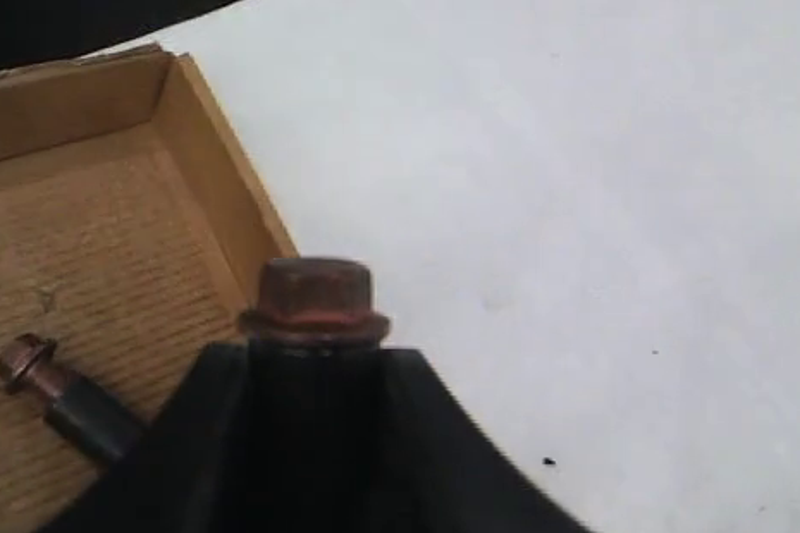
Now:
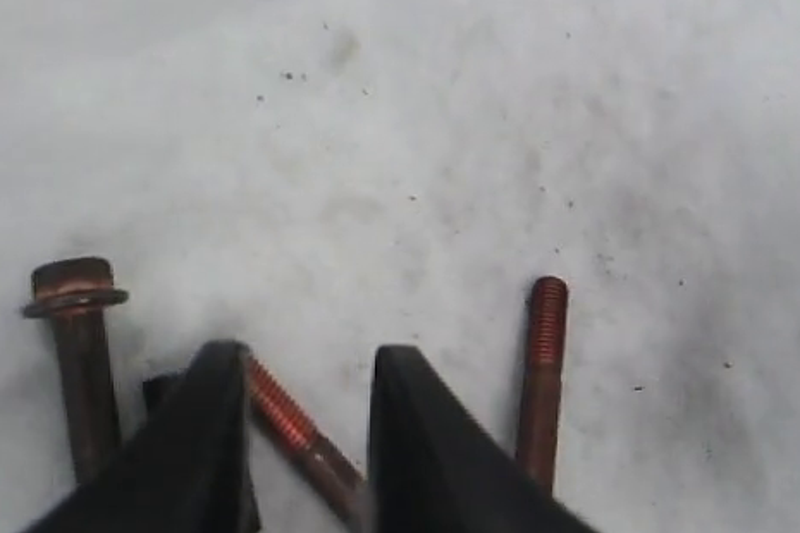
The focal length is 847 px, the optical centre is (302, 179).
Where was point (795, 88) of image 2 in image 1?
out of view
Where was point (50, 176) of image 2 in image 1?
out of view
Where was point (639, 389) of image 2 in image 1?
out of view
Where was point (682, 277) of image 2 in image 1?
out of view
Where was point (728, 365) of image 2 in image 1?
out of view
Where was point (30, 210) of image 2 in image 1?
out of view
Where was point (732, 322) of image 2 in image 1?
out of view
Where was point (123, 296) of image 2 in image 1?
out of view
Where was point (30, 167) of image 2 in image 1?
out of view
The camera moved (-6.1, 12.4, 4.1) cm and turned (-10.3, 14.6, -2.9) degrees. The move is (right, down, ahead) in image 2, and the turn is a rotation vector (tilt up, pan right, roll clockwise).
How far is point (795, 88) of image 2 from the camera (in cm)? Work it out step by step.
Same point in image 1: out of view, so can't triangulate
Depth by eye ≈ 34.6 cm
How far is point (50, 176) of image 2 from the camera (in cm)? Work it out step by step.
Same point in image 1: out of view, so can't triangulate
Depth by eye ≈ 18.6 cm
